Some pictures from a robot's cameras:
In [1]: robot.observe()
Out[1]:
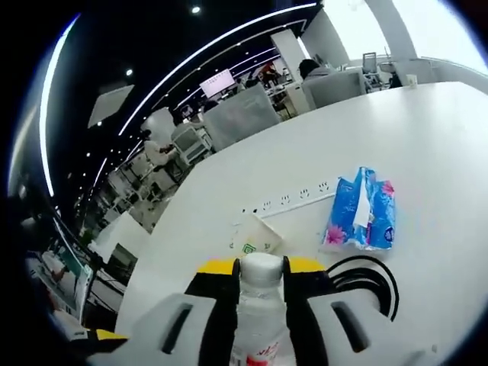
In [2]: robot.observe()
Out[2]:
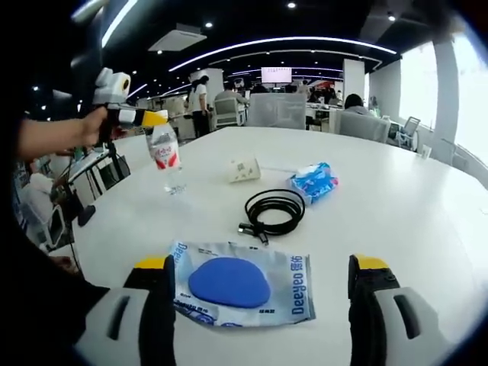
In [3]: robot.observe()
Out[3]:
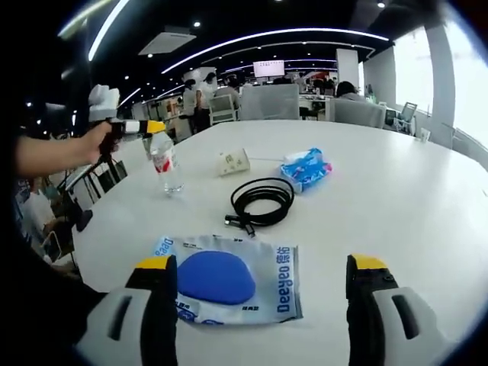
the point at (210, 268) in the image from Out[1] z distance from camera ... 0.09 metres.
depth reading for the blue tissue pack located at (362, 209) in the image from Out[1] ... 0.16 metres.
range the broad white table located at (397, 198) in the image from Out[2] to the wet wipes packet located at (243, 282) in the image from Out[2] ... 0.45 metres.
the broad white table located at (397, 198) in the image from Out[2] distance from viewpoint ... 0.33 metres.
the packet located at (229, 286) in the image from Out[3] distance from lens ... 0.17 metres.
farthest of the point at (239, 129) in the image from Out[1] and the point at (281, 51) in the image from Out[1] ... The point at (281, 51) in the image from Out[1].
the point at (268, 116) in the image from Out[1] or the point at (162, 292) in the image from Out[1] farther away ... The point at (268, 116) in the image from Out[1].
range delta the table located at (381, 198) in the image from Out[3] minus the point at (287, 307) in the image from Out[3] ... 0.14 metres.
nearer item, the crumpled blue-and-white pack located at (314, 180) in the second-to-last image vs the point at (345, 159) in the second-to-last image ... The crumpled blue-and-white pack located at (314, 180) in the second-to-last image.
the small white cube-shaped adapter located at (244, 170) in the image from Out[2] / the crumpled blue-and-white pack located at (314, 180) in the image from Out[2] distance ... 0.18 metres.
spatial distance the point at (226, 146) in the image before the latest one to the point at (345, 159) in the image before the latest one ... 0.53 metres.
